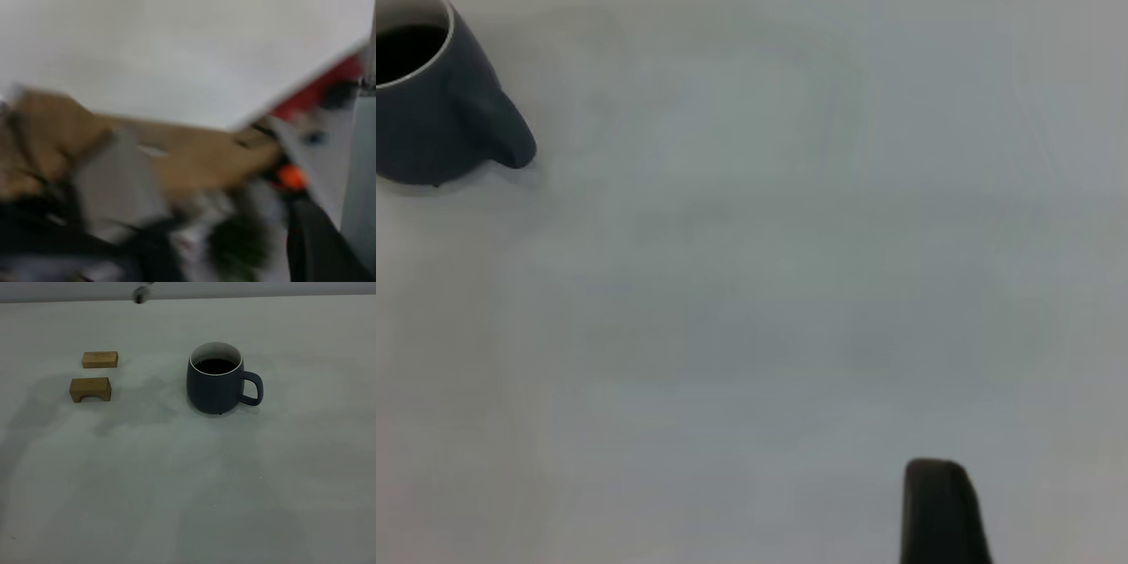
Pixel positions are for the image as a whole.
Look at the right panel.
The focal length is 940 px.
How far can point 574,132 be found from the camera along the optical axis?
588 millimetres

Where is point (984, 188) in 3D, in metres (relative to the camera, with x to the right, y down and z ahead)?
(0.141, -0.057, 0.565)

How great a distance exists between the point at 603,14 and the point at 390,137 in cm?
17.8

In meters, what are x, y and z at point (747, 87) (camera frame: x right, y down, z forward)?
(-0.002, -0.125, 0.603)

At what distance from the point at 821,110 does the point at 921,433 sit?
21.8cm

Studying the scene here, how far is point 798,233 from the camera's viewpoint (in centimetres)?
55.1

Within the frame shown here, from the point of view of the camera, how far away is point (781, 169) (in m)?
0.572

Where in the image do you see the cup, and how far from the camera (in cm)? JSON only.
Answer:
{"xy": [406, 96], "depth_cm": 50.2}

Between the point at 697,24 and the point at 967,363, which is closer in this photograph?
the point at 967,363

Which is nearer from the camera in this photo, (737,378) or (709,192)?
(737,378)

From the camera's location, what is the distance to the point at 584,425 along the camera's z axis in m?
0.498

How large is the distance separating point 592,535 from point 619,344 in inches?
4.05

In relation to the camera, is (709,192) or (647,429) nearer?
(647,429)

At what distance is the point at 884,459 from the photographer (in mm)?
486

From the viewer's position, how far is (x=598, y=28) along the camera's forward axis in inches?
24.72

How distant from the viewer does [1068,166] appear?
57.2cm

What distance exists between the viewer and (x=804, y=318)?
20.66 inches

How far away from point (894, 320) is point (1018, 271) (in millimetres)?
80
